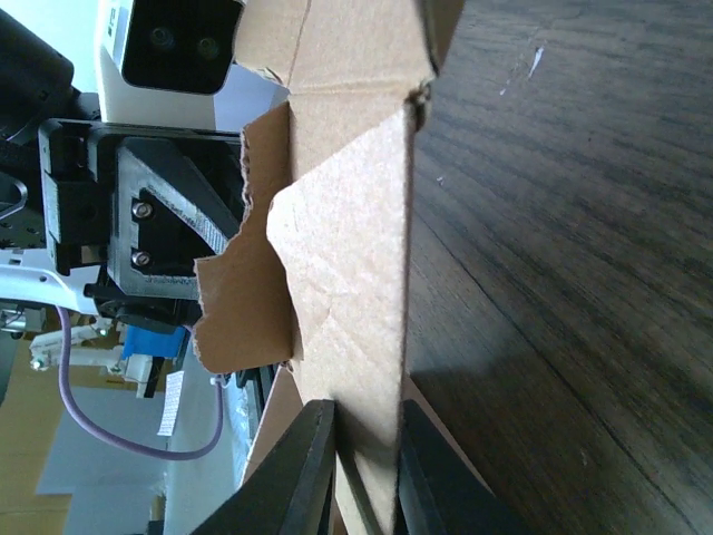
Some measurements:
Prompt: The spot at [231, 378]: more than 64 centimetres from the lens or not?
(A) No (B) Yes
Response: (A)

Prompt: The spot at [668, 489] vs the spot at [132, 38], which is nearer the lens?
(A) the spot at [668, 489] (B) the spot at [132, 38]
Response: (A)

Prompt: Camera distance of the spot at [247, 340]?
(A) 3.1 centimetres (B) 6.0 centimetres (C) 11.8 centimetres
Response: (C)

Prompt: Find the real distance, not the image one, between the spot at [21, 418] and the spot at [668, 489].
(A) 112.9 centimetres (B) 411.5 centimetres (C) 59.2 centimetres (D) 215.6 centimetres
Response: (B)

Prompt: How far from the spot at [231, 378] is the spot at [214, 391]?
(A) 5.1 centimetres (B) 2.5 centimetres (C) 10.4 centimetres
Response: (C)

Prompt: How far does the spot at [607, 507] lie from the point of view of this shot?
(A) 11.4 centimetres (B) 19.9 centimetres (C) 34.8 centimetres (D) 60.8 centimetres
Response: (A)

